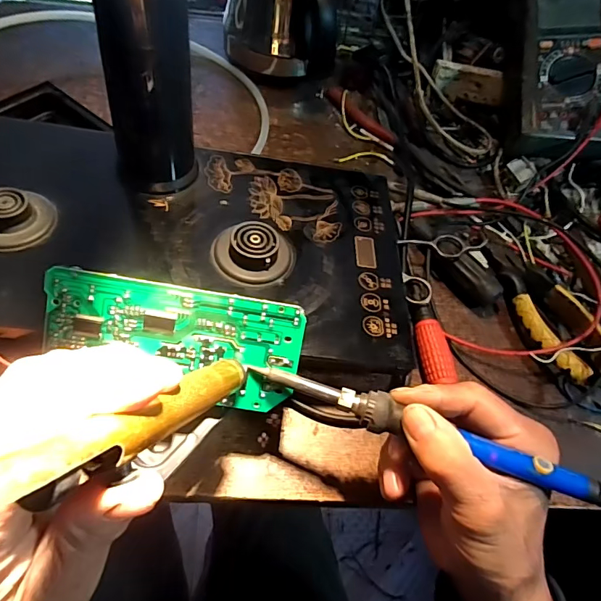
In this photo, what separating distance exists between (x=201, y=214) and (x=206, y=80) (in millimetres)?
272

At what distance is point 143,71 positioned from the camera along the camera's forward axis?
0.911ft

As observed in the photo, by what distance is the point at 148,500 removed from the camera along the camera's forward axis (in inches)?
5.41

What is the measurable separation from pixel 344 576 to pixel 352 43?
1.025 meters

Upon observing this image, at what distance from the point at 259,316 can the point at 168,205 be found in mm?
138

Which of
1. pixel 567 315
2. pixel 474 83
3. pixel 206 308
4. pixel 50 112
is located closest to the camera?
pixel 206 308

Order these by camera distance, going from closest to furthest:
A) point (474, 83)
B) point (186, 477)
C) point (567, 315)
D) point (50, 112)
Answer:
1. point (186, 477)
2. point (567, 315)
3. point (50, 112)
4. point (474, 83)

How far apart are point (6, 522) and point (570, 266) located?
456 millimetres

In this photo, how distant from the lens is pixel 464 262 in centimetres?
37.3

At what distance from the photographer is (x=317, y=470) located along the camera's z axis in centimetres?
29.5

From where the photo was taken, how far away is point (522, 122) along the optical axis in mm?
428

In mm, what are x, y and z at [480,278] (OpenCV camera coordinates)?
(150, -18, 367)

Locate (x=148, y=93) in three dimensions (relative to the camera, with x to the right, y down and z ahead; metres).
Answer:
(-0.102, -0.139, 0.289)

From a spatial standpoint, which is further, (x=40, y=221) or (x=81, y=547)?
(x=40, y=221)

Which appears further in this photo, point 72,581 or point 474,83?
point 474,83

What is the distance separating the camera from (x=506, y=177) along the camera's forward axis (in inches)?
18.09

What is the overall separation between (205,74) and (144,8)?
29.7cm

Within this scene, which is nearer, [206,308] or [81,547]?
[81,547]

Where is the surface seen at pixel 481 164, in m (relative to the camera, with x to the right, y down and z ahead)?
(0.195, -0.147, 0.476)

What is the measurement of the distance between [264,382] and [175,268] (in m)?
0.105

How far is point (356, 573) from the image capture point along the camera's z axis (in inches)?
37.19

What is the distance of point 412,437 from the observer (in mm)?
226

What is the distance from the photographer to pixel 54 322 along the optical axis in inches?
9.79
